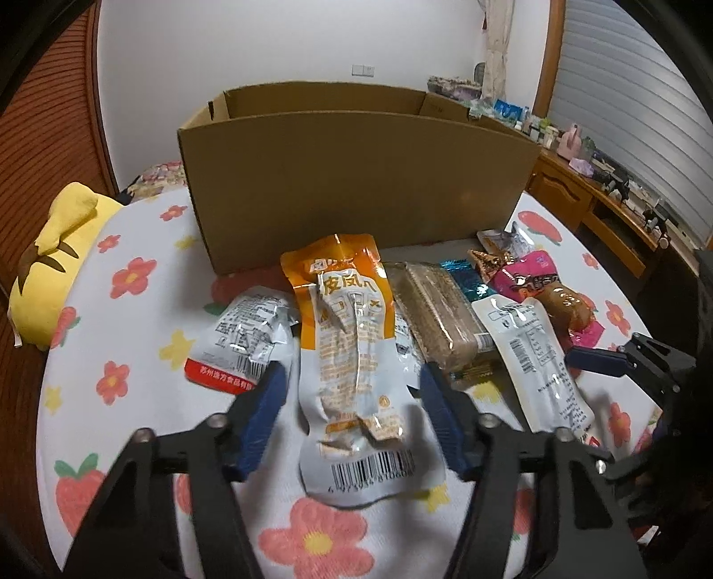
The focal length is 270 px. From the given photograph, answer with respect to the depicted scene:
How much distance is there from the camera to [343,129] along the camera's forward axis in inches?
5.64

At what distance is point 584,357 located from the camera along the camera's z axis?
0.474ft

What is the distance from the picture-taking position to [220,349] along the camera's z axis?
5.80 inches

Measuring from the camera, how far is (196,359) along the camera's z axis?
0.145 metres

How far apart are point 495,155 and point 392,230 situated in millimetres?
114

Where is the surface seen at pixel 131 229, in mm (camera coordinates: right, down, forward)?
(-266, -79, 239)

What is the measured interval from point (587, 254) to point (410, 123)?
34.8cm

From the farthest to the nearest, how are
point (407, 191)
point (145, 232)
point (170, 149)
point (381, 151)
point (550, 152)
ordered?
point (170, 149)
point (550, 152)
point (145, 232)
point (407, 191)
point (381, 151)

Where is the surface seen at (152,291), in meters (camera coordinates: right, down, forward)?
(-0.170, -0.003, 0.185)

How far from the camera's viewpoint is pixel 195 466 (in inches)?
2.12

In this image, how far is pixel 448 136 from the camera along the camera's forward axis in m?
0.164

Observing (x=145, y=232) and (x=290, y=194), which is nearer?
(x=290, y=194)

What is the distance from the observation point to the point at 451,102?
0.941ft

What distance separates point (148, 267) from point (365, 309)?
207mm

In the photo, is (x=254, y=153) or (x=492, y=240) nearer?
(x=254, y=153)

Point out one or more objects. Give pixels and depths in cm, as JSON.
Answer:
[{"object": "flowered bed", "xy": [134, 320], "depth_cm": 16.4}, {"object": "orange pouch", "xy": [351, 339], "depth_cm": 14.2}]

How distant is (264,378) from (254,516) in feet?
0.259

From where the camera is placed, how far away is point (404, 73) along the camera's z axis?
1.551m
